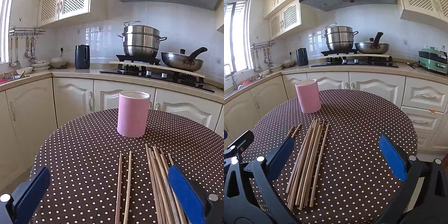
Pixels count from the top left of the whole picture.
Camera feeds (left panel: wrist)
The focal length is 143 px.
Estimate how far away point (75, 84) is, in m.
0.983
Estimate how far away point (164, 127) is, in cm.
43.9
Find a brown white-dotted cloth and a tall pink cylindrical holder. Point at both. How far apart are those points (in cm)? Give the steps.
Brown white-dotted cloth: at (84, 147), depth ≈ 33.3 cm
Tall pink cylindrical holder: at (133, 114), depth ≈ 35.2 cm
Offset across the image ≈ 14.2 cm
Depth offset = 35.2 - 33.3 = 1.9 cm
Total distance = √(offset across the image² + depth offset²) = √(14.2² + 1.9²) = 14.3 cm
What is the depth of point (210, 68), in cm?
95.6
